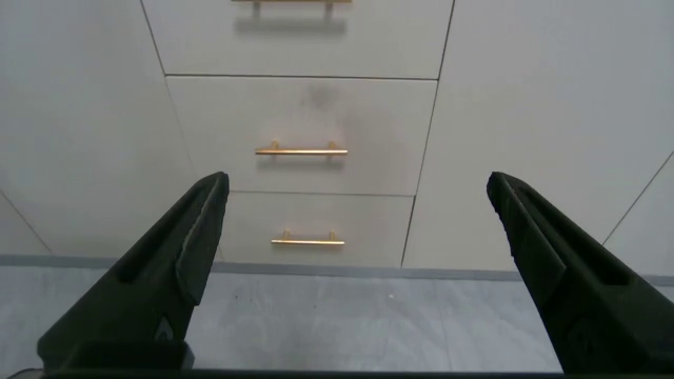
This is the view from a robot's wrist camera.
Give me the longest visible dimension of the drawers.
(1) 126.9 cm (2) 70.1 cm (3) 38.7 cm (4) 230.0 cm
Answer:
(3)
